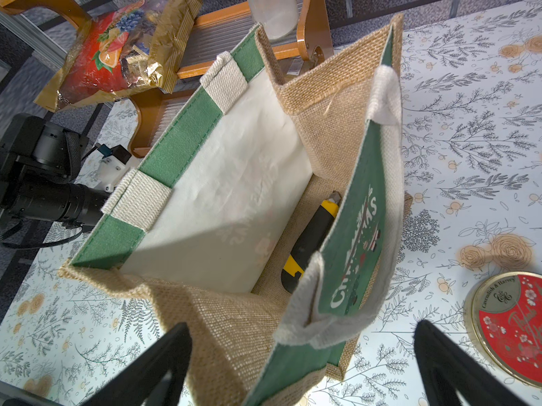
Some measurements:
If the round red tin seen at x=532, y=326 must end up exactly halfway across the photo, which way does it travel, left or right?
=> left
If the image were cropped to keep only x < width / 2, would the round red tin seen at x=532, y=326 be cut out?
=> yes
